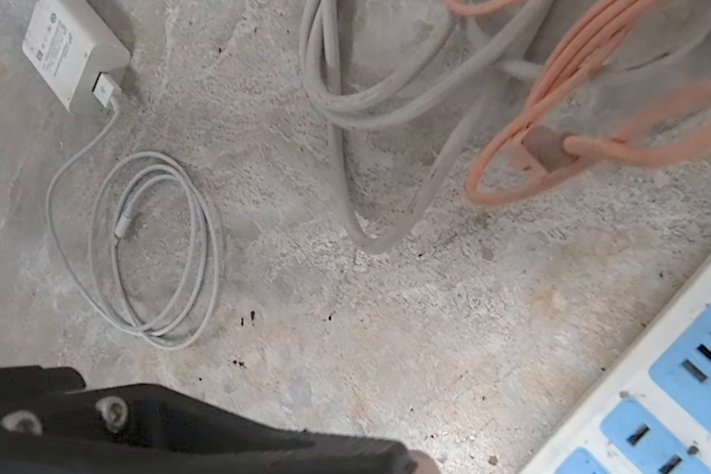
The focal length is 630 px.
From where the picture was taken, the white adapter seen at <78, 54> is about 36cm away.
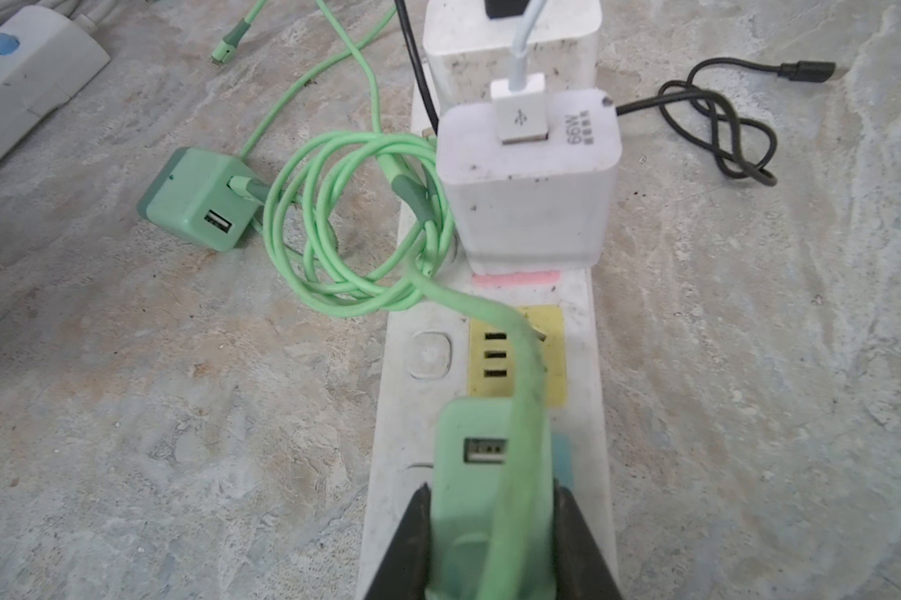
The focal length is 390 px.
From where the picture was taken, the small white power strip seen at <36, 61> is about 25cm away.
